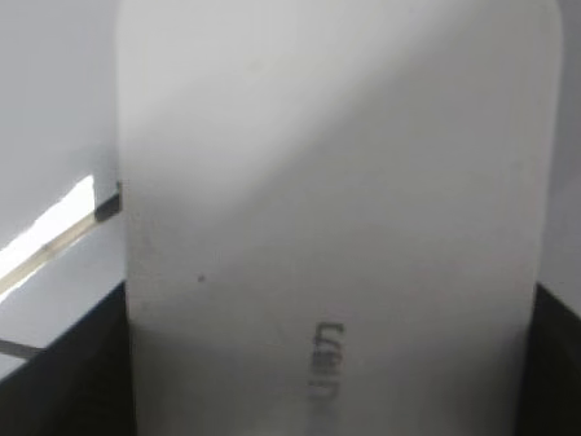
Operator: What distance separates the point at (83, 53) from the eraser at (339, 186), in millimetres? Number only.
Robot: 80
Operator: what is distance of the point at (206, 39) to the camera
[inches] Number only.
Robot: 3.2
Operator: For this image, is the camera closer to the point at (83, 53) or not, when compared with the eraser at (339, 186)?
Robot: no
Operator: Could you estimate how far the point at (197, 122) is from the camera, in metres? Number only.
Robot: 0.086
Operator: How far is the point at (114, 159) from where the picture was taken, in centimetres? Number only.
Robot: 14.8
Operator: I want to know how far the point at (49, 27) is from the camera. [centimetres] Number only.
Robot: 13.8
